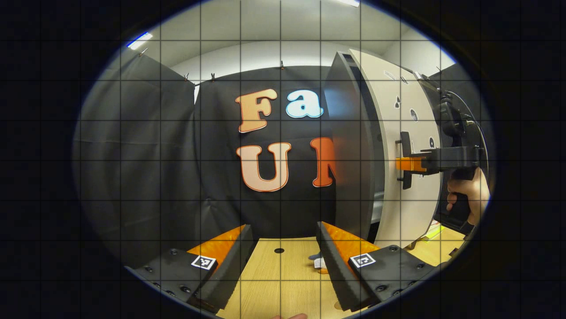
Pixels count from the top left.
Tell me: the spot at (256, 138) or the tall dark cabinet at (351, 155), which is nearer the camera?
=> tall dark cabinet at (351, 155)
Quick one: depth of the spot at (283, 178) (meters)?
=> 0.862
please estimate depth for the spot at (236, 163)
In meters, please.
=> 0.875
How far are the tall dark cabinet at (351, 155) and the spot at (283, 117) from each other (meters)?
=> 0.548
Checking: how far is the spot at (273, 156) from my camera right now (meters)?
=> 0.861
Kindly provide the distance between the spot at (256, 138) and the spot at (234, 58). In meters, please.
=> 0.874
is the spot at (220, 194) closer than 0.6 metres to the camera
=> no
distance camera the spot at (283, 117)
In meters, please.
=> 0.858
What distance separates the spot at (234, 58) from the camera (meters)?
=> 0.844
